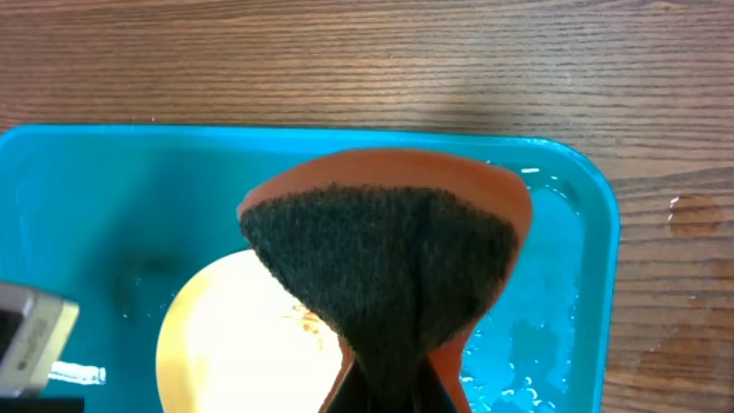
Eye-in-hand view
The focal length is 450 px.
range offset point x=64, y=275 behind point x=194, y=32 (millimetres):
52
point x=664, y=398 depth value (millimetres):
242
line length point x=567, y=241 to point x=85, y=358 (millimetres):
352
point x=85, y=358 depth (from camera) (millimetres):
344
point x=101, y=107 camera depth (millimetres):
311
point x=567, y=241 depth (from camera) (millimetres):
242
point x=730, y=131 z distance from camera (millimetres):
216
